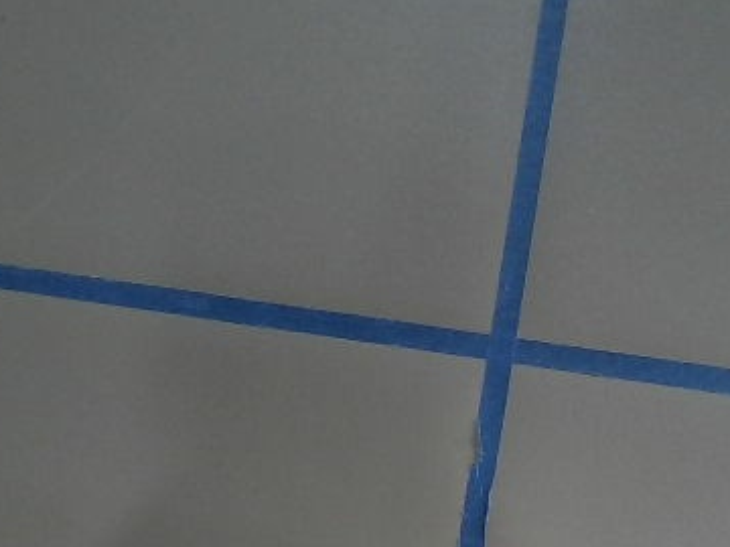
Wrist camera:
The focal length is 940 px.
In the real scene, the spot at pixel (132, 82) and the spot at pixel (222, 278) are separated by 87 millimeters, point to point.
The distance between the lens and the spot at pixel (132, 82) is 393 millimeters.
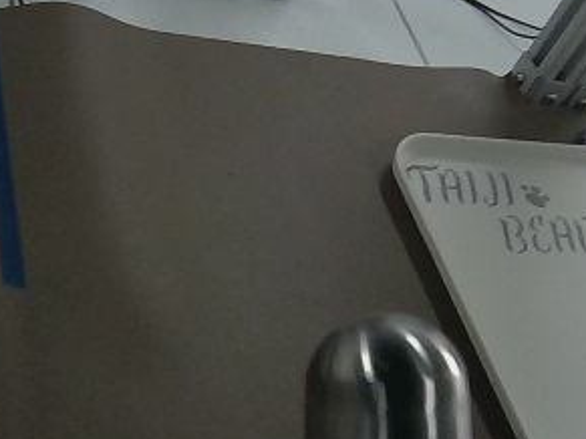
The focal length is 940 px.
In the real scene, the spot at pixel (43, 262) and the spot at pixel (77, 67) are separated by 118 millimeters, point to point.
The distance between the lens and the spot at pixel (574, 27) is 597 millimeters.
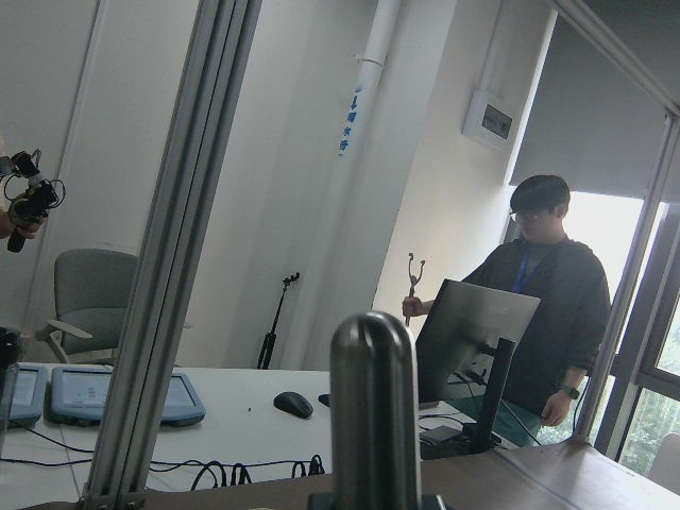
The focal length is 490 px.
In the real scene, the spot at pixel (453, 364) and the spot at pixel (97, 50) are separated by 2060 millimeters, point to point.
The distance between the lens and the spot at pixel (288, 383) is 1248 millimeters.
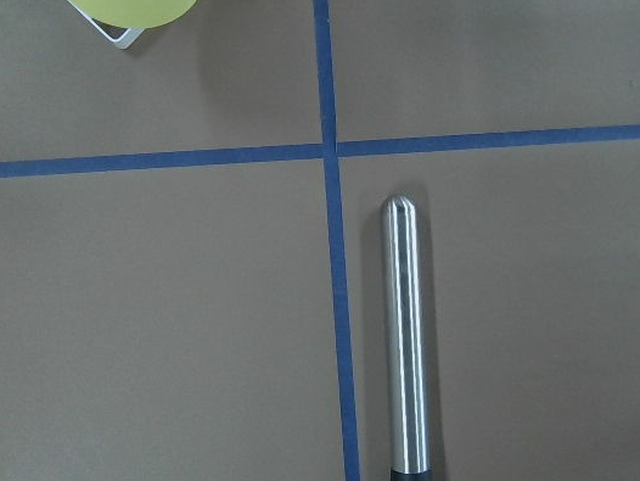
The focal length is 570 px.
In the real scene, the spot at pixel (360, 200) and the spot at pixel (202, 115) are separated by 117 millimeters, point to point.
The distance between the lens and the spot at pixel (302, 98) is 370 millimeters.
